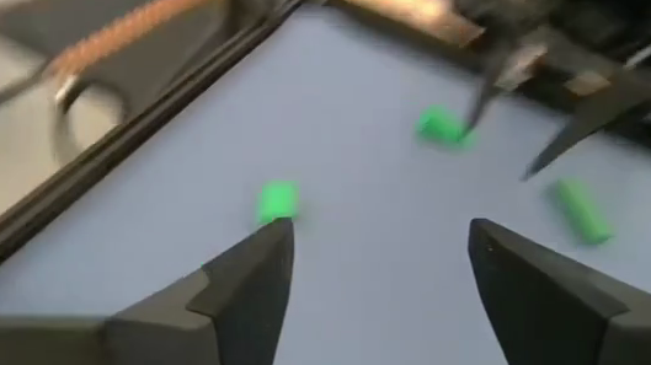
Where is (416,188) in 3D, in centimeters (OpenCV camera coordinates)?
(9.3, 0.6, 40.3)

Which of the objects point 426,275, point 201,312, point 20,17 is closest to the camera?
point 201,312

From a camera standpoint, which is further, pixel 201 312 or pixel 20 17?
pixel 20 17

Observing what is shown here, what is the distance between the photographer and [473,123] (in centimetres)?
25.0

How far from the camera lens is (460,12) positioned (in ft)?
0.925

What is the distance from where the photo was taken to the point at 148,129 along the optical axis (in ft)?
1.266

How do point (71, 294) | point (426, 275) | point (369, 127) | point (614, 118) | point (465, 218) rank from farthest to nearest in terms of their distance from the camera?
1. point (369, 127)
2. point (465, 218)
3. point (426, 275)
4. point (71, 294)
5. point (614, 118)

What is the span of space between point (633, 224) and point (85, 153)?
0.555m

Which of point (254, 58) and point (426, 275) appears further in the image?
point (254, 58)

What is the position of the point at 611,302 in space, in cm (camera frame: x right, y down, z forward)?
(4.5, 1.9, 6.0)

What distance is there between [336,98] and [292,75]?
0.204 ft

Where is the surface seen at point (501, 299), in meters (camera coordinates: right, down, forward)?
(0.039, 0.026, 0.086)

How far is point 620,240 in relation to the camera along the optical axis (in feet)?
1.328

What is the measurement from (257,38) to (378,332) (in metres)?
0.376

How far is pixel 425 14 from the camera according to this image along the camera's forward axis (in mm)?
607

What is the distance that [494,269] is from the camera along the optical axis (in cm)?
8.9

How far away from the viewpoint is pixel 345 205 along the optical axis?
1.235 feet

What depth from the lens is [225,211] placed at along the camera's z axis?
0.353 m

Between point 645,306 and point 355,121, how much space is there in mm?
401

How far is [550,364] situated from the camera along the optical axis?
0.070 metres

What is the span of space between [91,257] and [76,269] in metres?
0.012

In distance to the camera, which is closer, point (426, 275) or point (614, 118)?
point (614, 118)

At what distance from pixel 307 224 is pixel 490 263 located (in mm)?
273
